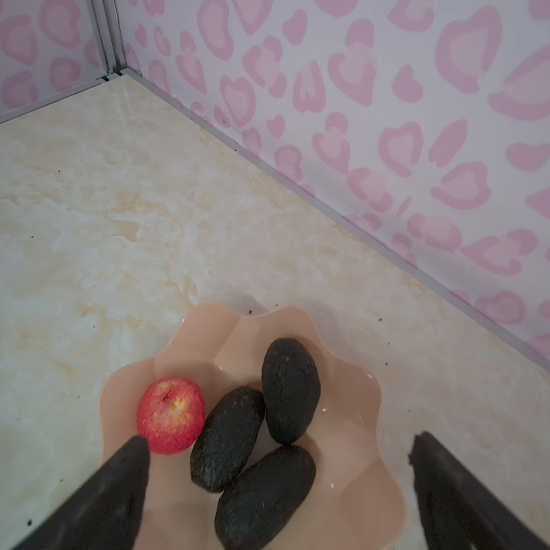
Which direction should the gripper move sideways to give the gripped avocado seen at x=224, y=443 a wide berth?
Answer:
Right.
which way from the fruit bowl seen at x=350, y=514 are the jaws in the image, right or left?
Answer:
Left.
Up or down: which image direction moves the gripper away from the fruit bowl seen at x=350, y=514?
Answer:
Up.
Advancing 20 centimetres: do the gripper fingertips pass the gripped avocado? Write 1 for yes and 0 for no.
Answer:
1
